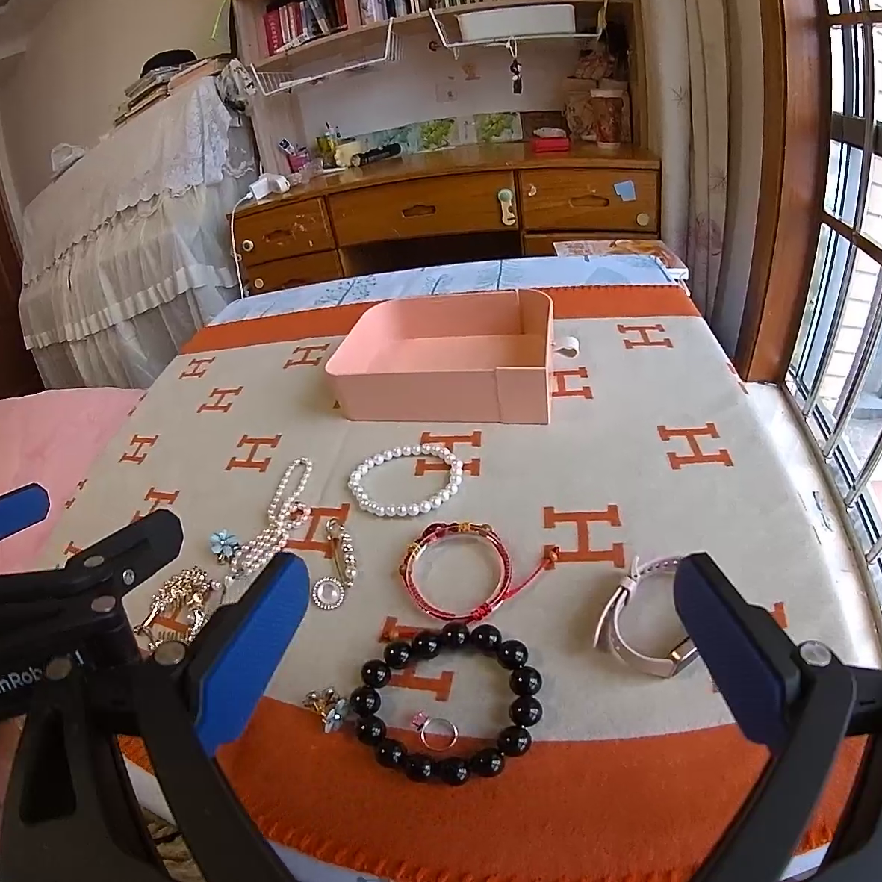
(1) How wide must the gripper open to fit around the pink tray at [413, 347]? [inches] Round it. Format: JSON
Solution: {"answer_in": 7}
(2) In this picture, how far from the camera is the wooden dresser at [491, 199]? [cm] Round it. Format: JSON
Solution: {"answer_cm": 99}
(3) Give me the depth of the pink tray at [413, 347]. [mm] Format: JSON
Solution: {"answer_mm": 434}
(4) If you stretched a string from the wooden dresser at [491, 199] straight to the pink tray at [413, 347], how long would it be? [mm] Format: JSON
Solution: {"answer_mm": 727}
